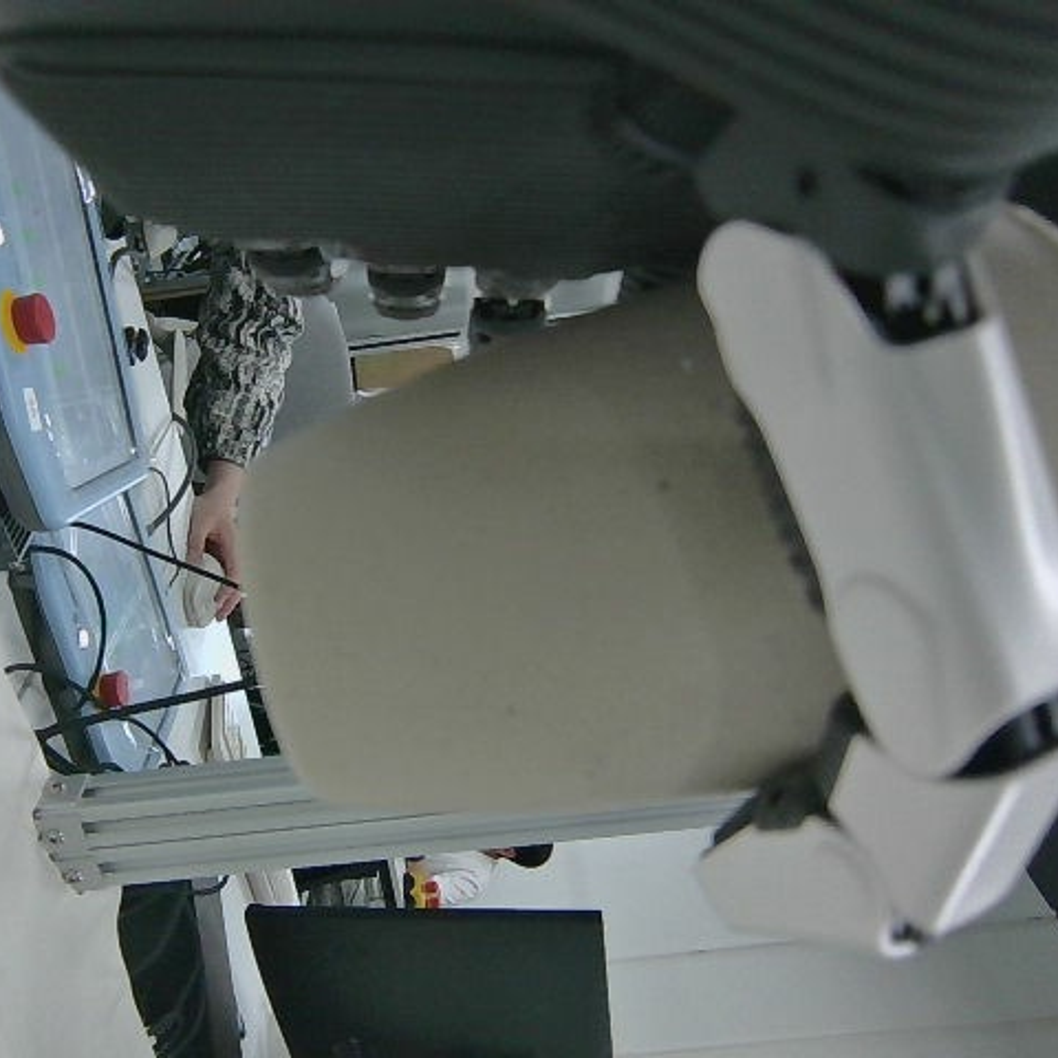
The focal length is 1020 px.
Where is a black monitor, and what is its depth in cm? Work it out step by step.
Pixel: (366, 981)
Opposite edges: (265, 981), (605, 981)
Span in pixels = 605 - 265 = 340 px
Real span ≈ 31.6 cm
Distance = focal length * real span / span in pixels = 1020 * 31.6 / 340 = 94.8 cm
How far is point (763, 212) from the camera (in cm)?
7.6
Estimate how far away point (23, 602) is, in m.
0.752
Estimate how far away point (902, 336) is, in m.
0.074
